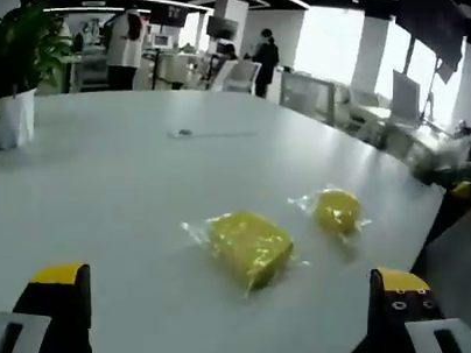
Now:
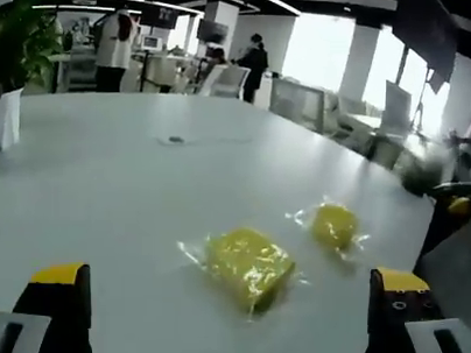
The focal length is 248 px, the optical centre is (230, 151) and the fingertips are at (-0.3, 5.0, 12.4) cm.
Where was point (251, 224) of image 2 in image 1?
[253, 208]
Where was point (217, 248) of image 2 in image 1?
[218, 229]
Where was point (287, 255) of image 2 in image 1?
[285, 235]
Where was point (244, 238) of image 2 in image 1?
[244, 220]
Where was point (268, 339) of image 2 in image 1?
[267, 317]
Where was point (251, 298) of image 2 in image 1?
[249, 276]
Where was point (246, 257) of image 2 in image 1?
[246, 237]
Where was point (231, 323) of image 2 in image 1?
[231, 300]
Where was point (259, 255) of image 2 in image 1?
[259, 236]
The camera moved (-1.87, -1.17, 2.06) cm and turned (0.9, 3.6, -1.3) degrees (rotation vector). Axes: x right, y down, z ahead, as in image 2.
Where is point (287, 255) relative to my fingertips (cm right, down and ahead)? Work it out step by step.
Match in image 1: (285, 235)
Lens distortion: noticeable, but triangulation still works here
With the camera's turn undone = (285, 235) rotated by (-0.9, -3.6, 1.3) degrees = (267, 239)
Disparity in x = 267 − 287 = -20 px
Pixels from centre = 267 − 230 = 37 px
Depth = (focal length × move right − pixels from centre × move ahead) / disparity = (248 × (-1.87) − 37 × 2.06) / (-20) = (-463.76 − 76.22) / (-20) = -539.98 / (-20) = 27.0 cm
Right of the camera ≈ 6.8 cm
Down from the camera ≈ 12.4 cm
Offset = (right, down, depth) − fingertips = (6.8, 12.4, 27.0) − (-0.3, 5.0, 12.4) = (7.1, 7.4, 14.6) cm
Between the fingers? no
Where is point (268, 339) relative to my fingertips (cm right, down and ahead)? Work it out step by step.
Match in image 1: (267, 317)
Lens distortion: too large to triangulate
Depth by eye ≈ 19.6 cm
Right of the camera ≈ 3.9 cm
Down from the camera ≈ 19.2 cm
Offset = (right, down, depth) − fingertips = (3.9, 19.2, 19.6) − (-0.3, 5.0, 12.4) = (4.2, 14.2, 7.2) cm
Between the fingers? no
